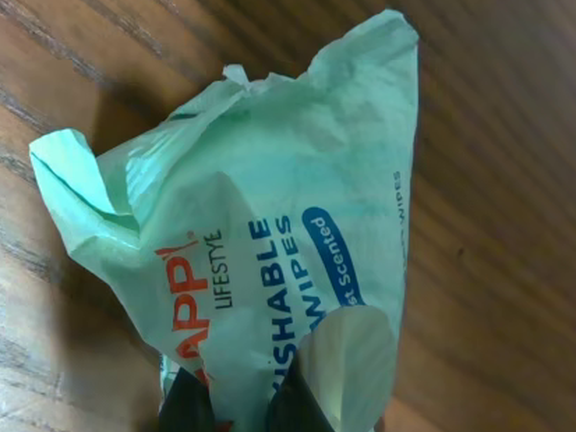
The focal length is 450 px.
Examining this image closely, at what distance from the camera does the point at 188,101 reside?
0.327 ft

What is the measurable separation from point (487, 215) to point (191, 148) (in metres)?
0.096

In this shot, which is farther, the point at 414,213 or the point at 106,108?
the point at 414,213

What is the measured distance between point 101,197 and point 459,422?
0.142 m

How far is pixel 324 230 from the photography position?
10.9 cm

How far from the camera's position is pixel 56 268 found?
9.4cm

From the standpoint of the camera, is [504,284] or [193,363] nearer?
[193,363]

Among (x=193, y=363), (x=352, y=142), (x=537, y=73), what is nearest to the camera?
(x=193, y=363)

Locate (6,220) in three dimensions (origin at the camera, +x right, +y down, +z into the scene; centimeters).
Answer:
(-5.9, 0.1, 8.7)

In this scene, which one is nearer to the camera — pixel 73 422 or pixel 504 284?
pixel 73 422

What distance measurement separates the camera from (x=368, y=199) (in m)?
0.116

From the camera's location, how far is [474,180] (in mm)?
142

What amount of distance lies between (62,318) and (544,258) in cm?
15.2

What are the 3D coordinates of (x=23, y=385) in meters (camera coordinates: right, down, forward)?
(-0.060, 0.039, 0.095)

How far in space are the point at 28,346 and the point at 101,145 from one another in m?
0.048

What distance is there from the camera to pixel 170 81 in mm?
97

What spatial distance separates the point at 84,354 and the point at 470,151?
0.119 m

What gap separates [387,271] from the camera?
116mm

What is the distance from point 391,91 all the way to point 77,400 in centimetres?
10.9

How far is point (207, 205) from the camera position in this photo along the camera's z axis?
0.100 meters

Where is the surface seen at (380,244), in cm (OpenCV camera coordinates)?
(2.2, 0.7, 11.5)

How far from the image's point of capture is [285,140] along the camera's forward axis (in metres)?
0.110

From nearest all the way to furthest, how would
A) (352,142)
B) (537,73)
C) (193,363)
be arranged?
(193,363) < (352,142) < (537,73)
